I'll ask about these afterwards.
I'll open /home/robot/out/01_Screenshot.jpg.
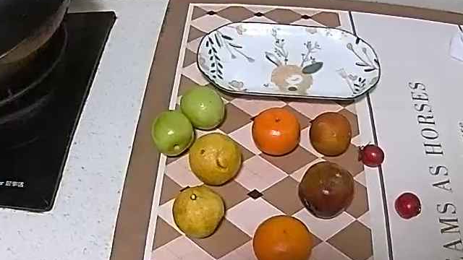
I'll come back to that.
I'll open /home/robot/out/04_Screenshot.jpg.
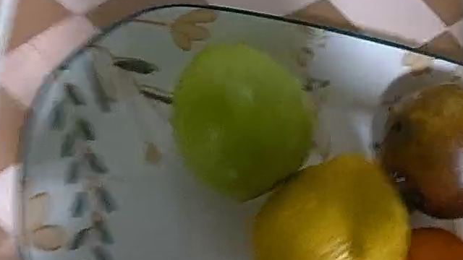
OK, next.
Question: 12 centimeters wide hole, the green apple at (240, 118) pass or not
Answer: yep

